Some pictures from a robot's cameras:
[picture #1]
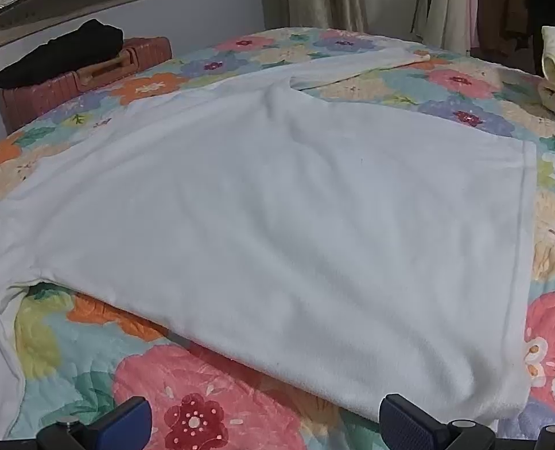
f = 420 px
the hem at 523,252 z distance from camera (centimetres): 36.4
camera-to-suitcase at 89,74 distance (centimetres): 94.2
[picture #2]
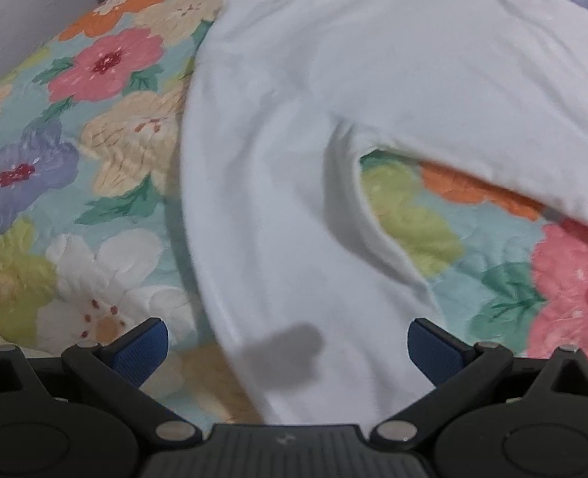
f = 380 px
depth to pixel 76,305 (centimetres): 24.5
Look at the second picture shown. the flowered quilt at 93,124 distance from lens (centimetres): 32.8
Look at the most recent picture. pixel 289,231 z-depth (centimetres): 25.4
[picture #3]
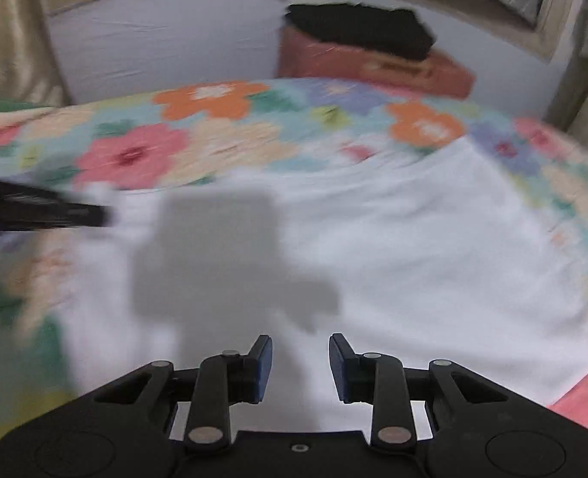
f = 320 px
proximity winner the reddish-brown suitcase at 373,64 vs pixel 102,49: reddish-brown suitcase at 373,64
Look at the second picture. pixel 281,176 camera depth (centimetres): 27.3
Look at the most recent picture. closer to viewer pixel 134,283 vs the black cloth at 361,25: pixel 134,283
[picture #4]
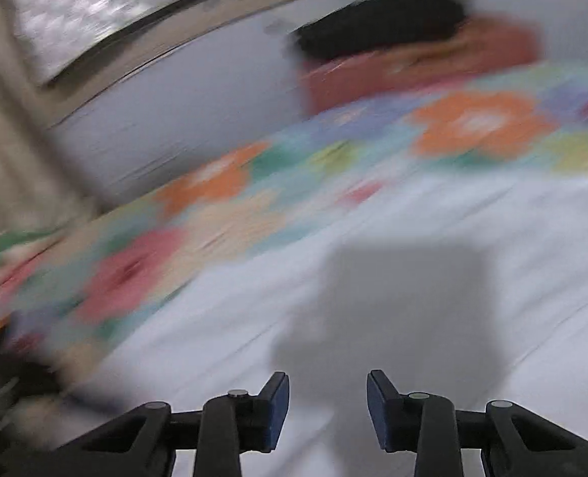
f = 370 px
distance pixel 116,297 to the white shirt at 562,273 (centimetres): 45.3
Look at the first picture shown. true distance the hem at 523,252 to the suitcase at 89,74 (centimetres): 98.7
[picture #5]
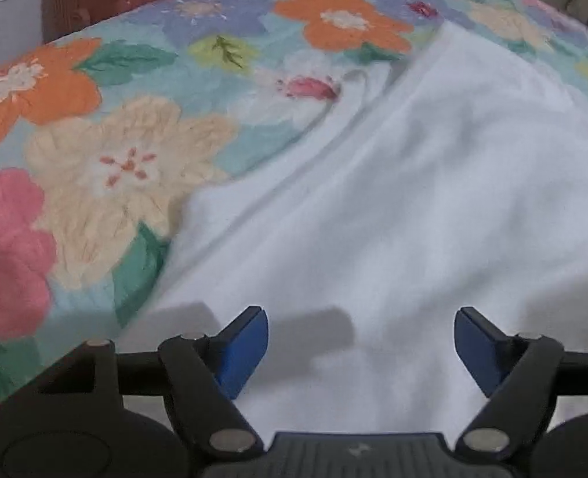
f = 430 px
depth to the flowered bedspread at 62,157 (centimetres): 27.4
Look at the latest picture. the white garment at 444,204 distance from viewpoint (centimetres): 26.3
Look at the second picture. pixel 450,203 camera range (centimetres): 25.8
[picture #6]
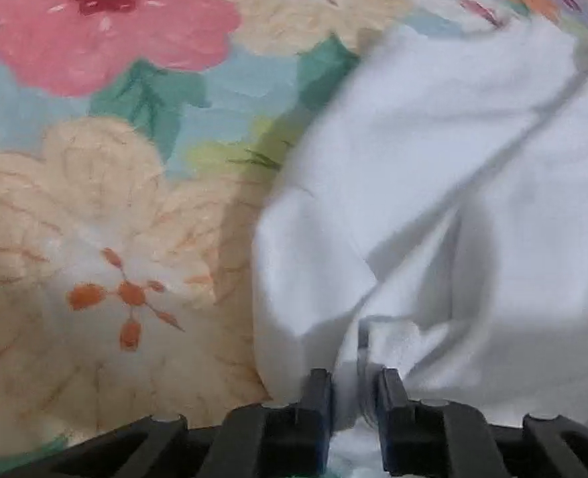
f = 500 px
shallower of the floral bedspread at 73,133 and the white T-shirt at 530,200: floral bedspread
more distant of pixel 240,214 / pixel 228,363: pixel 240,214
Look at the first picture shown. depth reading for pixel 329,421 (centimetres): 26.3
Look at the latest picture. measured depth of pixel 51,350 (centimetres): 13.7
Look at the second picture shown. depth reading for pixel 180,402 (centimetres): 21.5
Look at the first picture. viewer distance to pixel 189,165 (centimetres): 53.5
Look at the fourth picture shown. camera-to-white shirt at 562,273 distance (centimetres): 21.1
